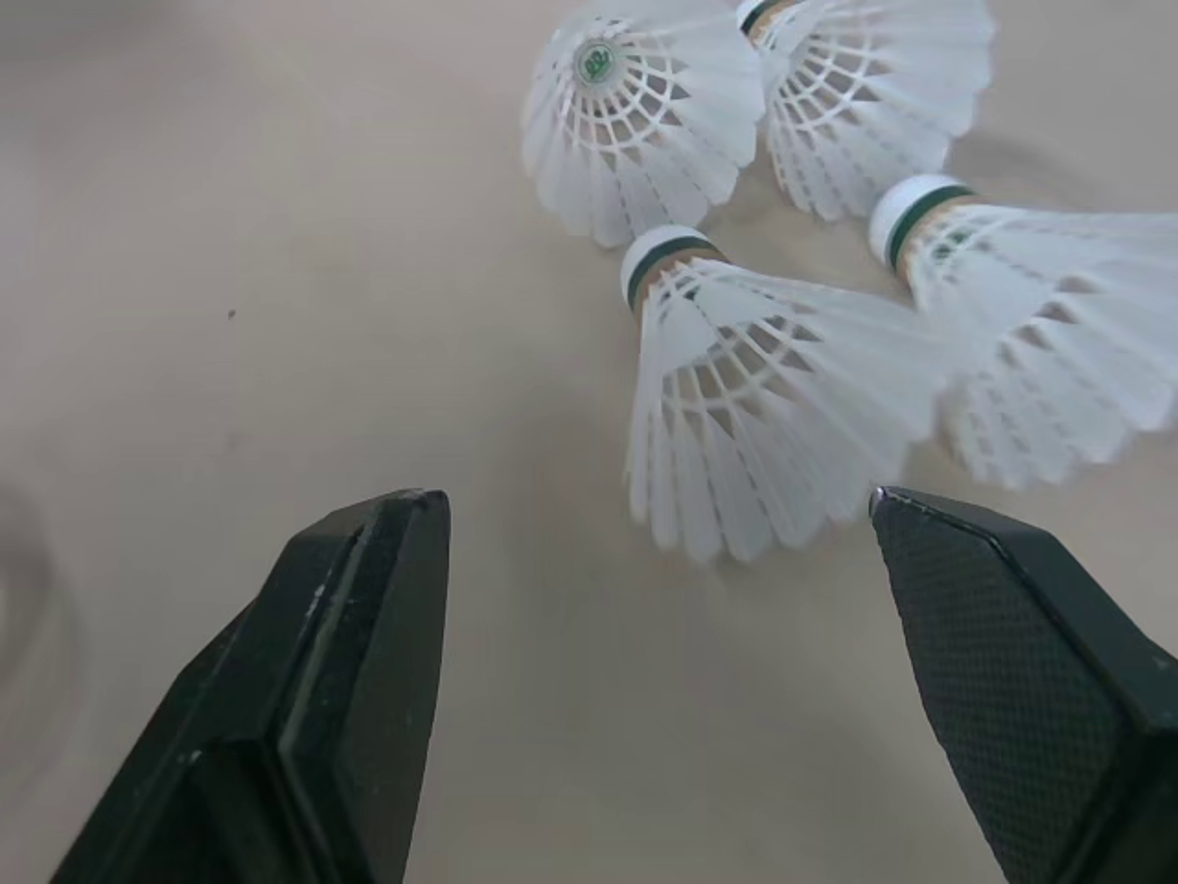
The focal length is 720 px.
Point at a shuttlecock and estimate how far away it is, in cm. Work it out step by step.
Location: (645, 111)
Endpoints: (523, 123), (757, 123)
Size in pixels = 757 - 523 = 234 px
Actual size ≈ 6.4 cm
Distance from the camera = focal length · actual size / size in pixels = 720 · 6.4 / 234 = 19.7 cm
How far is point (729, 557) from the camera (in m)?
0.140
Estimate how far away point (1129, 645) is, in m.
0.061
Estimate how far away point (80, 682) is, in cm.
13.7
